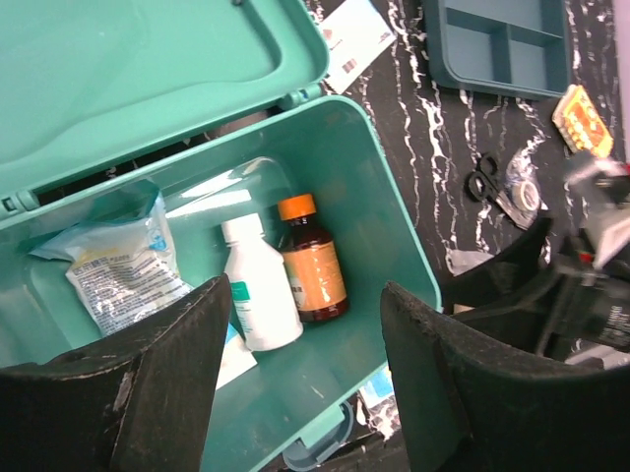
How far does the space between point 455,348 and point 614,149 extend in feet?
2.211

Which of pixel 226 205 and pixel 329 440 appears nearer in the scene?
pixel 329 440

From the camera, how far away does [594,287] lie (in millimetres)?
246

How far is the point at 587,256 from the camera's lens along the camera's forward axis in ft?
0.828

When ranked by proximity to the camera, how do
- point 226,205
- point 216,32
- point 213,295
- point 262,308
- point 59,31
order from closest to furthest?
point 213,295, point 59,31, point 216,32, point 262,308, point 226,205

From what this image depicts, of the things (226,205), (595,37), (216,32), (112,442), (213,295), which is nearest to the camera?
(112,442)

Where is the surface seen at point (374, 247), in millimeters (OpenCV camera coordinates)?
(47, 6, 276)

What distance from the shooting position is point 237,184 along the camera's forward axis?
1.035 ft

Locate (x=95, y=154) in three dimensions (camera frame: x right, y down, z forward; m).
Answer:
(-0.096, -0.038, 0.174)

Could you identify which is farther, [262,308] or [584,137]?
[584,137]

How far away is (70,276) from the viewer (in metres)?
0.252

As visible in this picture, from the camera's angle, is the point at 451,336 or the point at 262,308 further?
the point at 262,308

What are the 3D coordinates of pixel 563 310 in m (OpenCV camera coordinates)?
(0.170, 0.048, 0.255)

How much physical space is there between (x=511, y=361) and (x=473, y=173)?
0.405 metres

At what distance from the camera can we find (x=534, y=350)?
0.276 meters

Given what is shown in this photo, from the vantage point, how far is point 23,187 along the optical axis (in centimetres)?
15.7

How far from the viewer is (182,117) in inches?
7.55

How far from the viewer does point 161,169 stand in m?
0.182

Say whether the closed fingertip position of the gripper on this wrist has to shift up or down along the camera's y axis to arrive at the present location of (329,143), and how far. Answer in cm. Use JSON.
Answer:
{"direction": "up", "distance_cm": 8.4}

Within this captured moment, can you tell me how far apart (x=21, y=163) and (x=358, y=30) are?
0.316 m

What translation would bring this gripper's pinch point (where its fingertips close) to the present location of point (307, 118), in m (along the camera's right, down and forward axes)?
(0.002, -0.091, 0.082)

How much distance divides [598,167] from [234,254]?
0.250 metres

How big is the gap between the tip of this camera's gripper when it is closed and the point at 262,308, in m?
0.137

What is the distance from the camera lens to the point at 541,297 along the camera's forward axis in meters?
0.261

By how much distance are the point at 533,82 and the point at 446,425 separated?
0.543m

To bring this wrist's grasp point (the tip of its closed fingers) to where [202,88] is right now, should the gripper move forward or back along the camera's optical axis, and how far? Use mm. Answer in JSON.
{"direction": "forward", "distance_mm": 55}

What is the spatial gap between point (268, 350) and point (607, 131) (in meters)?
0.577
